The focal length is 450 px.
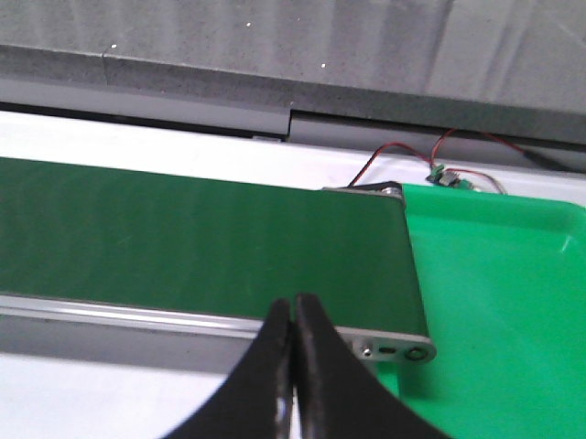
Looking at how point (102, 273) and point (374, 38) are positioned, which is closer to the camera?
point (102, 273)

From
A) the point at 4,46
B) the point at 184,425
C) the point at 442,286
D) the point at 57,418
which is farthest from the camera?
the point at 4,46

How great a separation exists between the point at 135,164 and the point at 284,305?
0.435 metres

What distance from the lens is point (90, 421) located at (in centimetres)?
30.1

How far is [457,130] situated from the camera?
1.715 feet

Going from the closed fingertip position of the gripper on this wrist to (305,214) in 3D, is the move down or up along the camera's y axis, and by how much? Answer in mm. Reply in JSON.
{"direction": "up", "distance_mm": 28}

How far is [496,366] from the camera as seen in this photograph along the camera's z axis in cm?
34.4

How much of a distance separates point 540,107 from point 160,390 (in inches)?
18.23

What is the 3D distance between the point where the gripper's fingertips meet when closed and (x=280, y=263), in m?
0.213

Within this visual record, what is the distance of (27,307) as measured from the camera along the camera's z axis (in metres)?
0.299

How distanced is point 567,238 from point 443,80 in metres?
0.215

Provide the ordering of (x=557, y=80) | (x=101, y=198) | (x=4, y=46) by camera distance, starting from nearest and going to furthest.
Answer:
1. (x=101, y=198)
2. (x=4, y=46)
3. (x=557, y=80)

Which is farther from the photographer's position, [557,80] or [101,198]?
[557,80]

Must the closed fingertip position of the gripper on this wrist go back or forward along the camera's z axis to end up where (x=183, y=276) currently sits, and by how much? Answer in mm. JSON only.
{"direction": "forward", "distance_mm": 198}

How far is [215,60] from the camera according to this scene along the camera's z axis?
501 millimetres

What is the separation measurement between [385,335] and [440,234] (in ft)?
0.623

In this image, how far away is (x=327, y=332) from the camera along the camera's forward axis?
0.304 feet

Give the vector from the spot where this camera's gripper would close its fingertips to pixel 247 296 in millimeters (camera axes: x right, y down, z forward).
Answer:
(-34, 28, 190)

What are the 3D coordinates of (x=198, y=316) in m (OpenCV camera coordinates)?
(-0.064, 0.070, 0.294)

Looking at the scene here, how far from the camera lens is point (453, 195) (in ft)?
1.487

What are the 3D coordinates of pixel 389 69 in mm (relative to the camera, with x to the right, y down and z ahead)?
(109, -165, 527)

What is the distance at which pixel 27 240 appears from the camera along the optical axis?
1.071 feet

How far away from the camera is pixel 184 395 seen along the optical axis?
1.048ft

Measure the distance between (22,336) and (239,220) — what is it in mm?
175

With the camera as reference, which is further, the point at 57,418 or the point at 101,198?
the point at 101,198

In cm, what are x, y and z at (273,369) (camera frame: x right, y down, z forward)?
(-0.4, 2.8, 7.9)

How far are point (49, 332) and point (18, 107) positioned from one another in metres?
0.353
